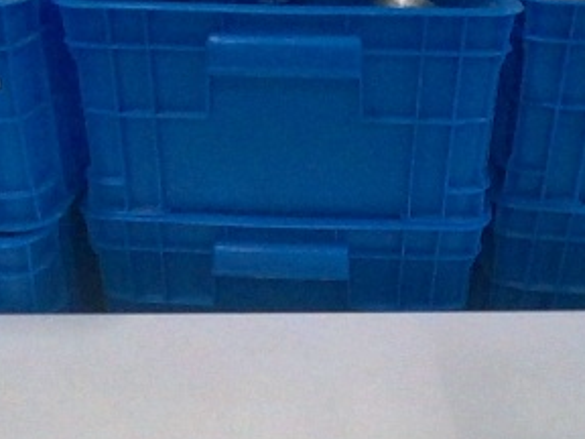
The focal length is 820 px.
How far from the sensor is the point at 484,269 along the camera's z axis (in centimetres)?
70.4

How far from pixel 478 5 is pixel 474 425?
334 mm

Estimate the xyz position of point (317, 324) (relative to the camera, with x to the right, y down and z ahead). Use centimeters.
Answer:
(1.8, 7.6, 58.4)

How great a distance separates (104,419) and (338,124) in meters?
0.257

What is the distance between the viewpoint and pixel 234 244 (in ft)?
2.048

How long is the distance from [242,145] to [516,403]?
261 mm

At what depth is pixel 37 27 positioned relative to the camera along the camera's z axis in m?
0.559

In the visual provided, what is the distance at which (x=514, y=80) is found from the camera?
629 mm

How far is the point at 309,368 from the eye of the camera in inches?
21.16

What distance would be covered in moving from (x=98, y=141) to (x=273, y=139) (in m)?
0.127

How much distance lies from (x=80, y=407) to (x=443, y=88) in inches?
12.68

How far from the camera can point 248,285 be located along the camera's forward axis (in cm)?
64.7

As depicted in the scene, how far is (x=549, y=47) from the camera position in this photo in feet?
1.971

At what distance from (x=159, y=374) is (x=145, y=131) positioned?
179 mm

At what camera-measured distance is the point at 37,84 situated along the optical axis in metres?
0.572

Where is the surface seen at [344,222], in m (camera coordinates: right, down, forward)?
(0.039, 0.003, 0.620)

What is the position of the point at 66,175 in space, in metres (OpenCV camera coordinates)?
(-0.168, -0.031, 0.618)

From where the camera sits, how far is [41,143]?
0.583 metres
